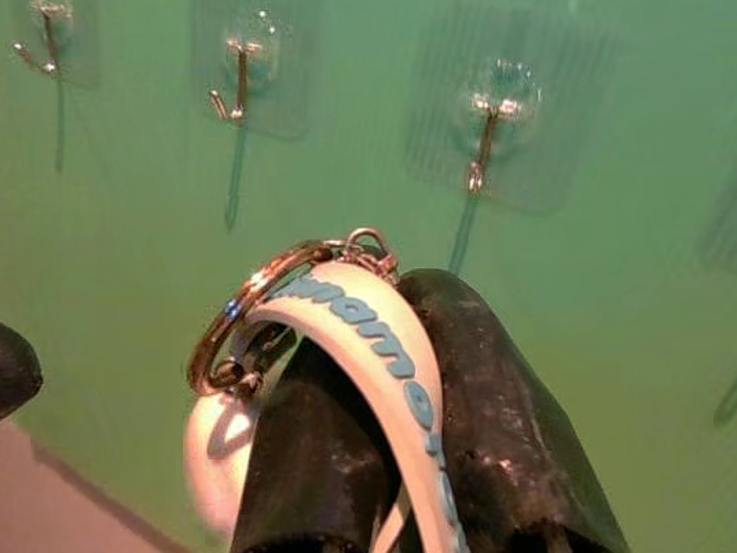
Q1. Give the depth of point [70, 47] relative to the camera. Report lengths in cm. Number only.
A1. 24.7

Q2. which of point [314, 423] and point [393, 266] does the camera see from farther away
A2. point [393, 266]

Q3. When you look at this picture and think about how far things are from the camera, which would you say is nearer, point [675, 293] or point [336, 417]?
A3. point [336, 417]

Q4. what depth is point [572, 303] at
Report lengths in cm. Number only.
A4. 18.4

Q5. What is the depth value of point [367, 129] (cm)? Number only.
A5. 19.5

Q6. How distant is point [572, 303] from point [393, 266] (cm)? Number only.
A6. 11.3

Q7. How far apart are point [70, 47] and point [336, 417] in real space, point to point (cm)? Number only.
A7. 25.7

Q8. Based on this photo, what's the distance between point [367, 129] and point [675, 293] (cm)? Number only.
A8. 11.2

